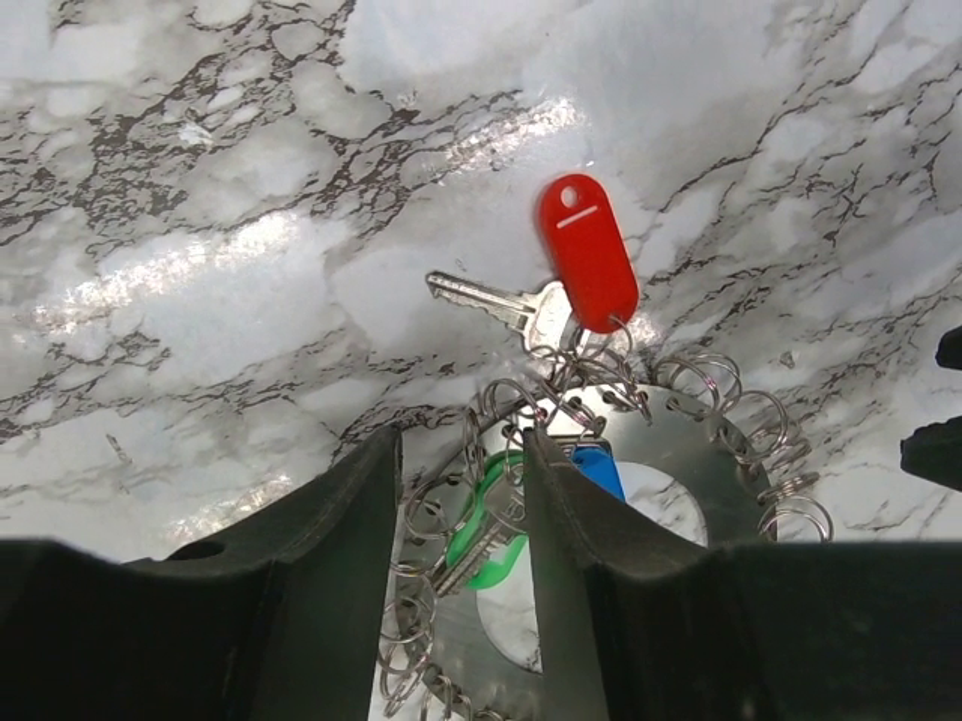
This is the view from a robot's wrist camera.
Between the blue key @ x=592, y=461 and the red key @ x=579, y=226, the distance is 2.9 inches.
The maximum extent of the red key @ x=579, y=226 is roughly 1.9 inches.
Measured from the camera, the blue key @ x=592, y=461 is 7.3 inches away.
